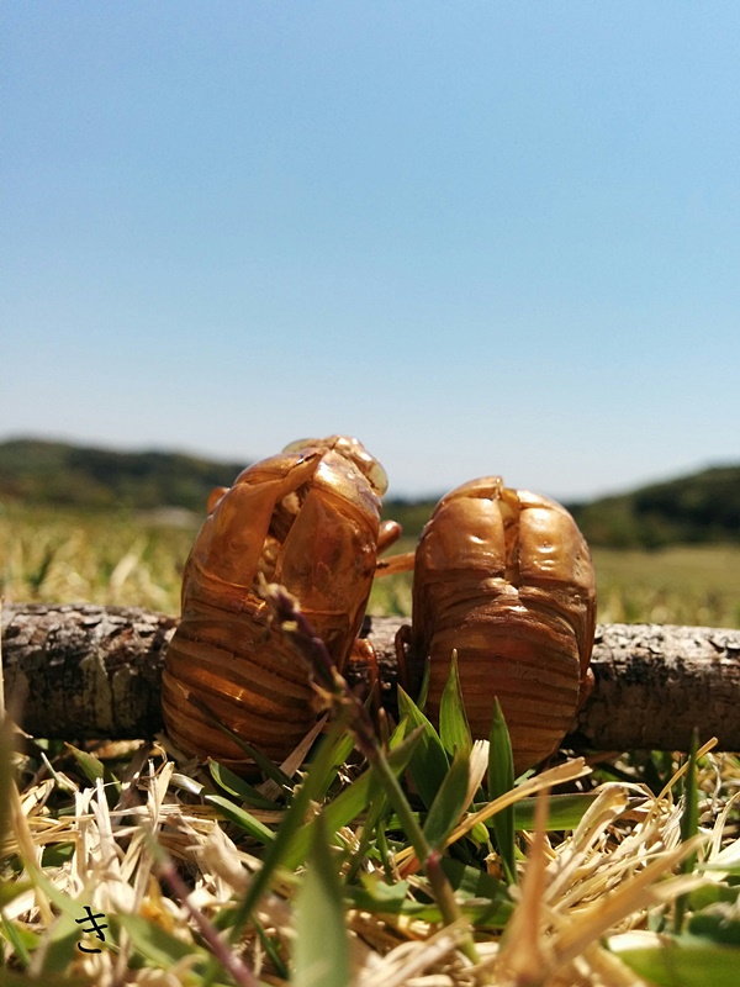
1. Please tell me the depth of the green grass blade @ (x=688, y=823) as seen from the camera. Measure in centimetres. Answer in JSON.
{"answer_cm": 9.7}
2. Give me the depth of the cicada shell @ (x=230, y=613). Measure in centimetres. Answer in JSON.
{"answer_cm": 10.9}
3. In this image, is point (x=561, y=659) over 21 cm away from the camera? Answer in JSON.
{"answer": false}
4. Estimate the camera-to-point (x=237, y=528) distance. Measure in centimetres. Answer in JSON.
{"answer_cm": 10.9}
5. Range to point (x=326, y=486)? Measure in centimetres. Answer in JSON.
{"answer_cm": 11.0}
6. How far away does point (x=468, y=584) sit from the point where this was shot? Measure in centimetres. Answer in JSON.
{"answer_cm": 11.2}
